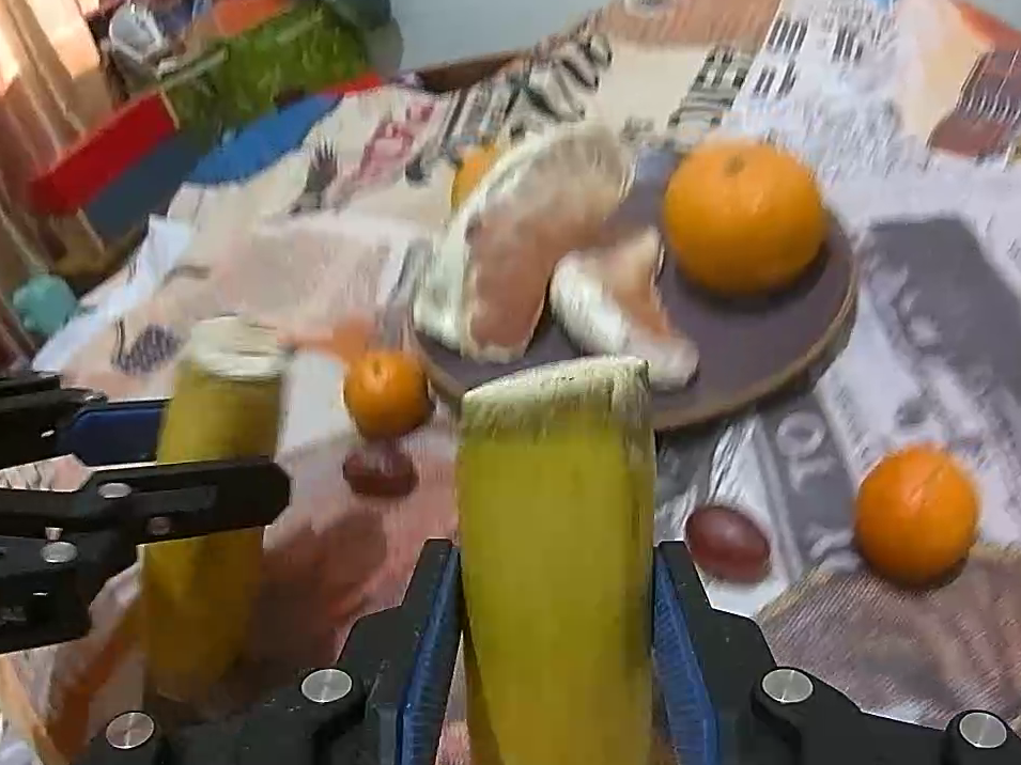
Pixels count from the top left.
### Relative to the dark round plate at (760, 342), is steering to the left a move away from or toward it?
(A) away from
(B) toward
A

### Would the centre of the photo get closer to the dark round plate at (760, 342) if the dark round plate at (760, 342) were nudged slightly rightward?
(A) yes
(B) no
B

